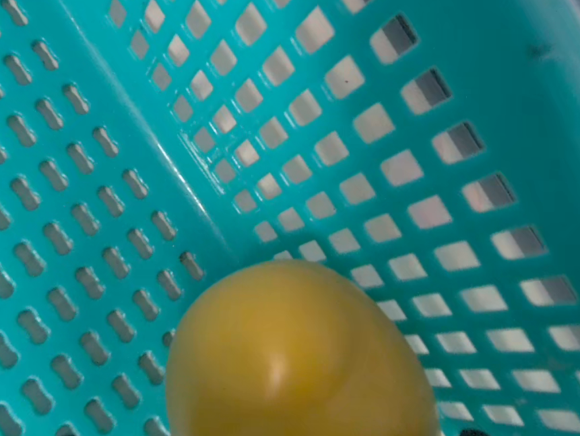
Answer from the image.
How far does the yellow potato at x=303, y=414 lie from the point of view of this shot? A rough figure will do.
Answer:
9 cm or so.
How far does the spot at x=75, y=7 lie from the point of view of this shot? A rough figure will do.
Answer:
14 cm or so.
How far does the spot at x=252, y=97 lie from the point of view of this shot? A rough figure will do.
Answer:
11 cm or so.
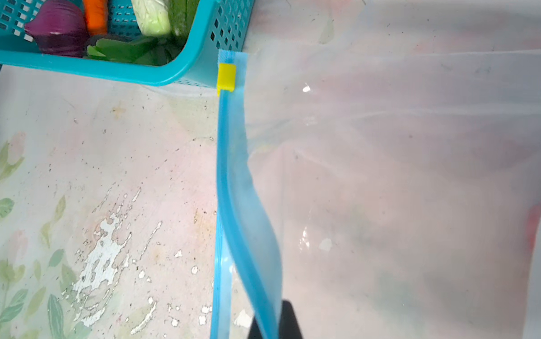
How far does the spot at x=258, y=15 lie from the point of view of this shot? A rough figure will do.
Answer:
31 cm or so.
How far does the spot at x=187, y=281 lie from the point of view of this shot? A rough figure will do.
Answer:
30 cm or so.
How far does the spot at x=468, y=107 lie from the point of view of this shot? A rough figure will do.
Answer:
23 cm or so.
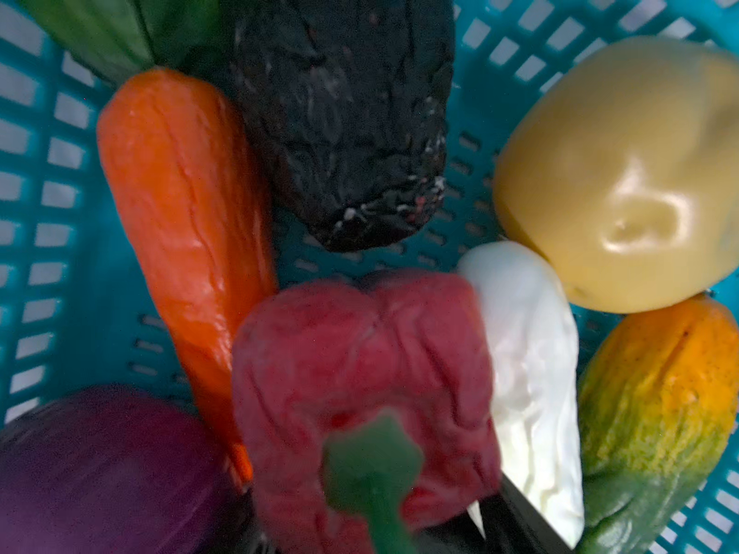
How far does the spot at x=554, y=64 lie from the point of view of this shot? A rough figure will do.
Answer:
10 cm or so.
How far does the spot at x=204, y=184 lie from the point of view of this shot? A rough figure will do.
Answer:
8 cm or so.
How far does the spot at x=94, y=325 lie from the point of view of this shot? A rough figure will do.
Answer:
11 cm or so.
